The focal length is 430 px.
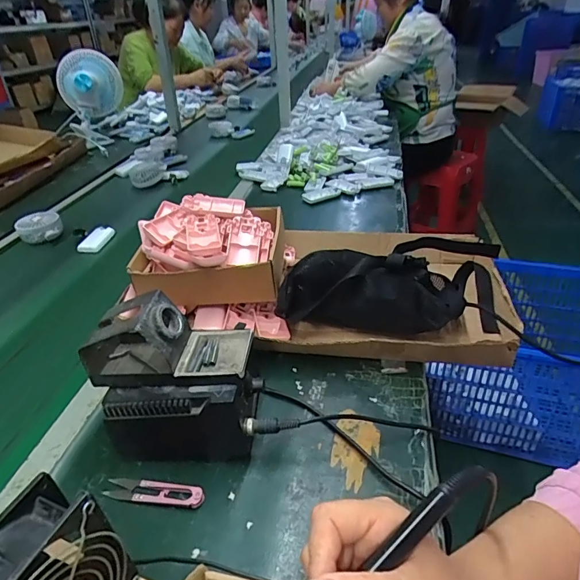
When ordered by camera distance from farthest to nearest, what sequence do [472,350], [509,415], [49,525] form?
[509,415], [472,350], [49,525]

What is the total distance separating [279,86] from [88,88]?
28.63 inches

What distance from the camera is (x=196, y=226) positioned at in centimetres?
65.5

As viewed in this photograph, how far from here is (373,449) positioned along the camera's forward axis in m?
0.471

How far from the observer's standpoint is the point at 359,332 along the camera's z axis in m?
0.629

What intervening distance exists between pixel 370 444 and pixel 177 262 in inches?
13.53

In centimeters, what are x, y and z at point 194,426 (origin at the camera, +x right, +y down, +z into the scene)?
(-9.8, 14.1, 44.7)

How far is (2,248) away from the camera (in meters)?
0.941

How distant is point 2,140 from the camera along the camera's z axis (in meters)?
1.533

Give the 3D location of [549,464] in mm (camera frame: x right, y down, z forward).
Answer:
(749, 504, 1256)

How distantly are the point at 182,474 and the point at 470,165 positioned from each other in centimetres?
196.9

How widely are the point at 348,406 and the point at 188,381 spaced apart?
0.197m

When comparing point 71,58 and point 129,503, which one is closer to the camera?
point 129,503

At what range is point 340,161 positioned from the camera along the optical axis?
4.008 ft

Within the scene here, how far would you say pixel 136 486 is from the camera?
0.444m

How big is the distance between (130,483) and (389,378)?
0.324m

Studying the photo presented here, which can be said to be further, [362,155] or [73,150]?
[73,150]

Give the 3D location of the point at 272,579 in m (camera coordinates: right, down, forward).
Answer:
(-0.015, 0.245, 0.368)

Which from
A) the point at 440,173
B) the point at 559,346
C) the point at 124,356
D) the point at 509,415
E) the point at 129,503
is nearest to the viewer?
the point at 129,503

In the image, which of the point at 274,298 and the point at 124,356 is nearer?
the point at 124,356

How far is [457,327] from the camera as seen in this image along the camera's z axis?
63.6cm

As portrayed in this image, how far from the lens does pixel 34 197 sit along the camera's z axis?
1.233 m

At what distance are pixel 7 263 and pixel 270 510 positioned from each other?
0.801 m
